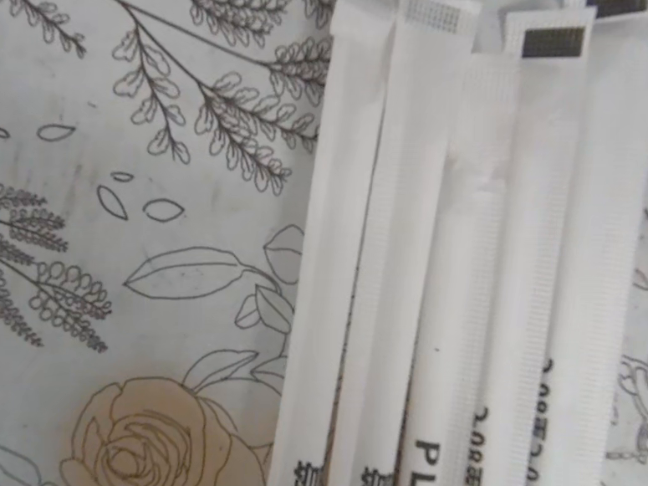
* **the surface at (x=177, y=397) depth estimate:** 9.3 centimetres
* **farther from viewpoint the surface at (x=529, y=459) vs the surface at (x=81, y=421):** The surface at (x=529, y=459)
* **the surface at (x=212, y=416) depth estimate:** 9.5 centimetres
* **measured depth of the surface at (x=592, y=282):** 11.8 centimetres
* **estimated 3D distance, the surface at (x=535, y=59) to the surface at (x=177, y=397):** 8.9 centimetres
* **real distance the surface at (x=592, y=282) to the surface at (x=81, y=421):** 9.8 centimetres
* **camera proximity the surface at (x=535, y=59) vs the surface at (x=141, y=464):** The surface at (x=141, y=464)
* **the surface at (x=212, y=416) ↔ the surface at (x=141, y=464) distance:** 1.4 centimetres
